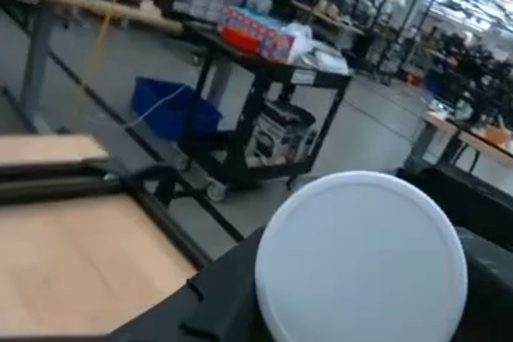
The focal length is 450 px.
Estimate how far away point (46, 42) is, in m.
2.332
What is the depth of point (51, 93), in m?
2.712
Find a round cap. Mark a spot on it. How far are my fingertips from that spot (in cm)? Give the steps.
Where the fingertips would meet: pixel (357, 244), depth ≈ 10.9 cm
Round cap: pixel (359, 264), depth ≈ 8.2 cm
Ahead = object depth − fingertip depth = 8.2 − 10.9 = -2.7 cm
Right of the fingertips ≈ -0.2 cm
Down from the fingertips ≈ -0.1 cm
Distance = √(ahead² + right² + down²) = √((-2.7)² + (-0.2)² + (-0.1)²) = 2.7 cm
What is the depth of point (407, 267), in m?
0.081
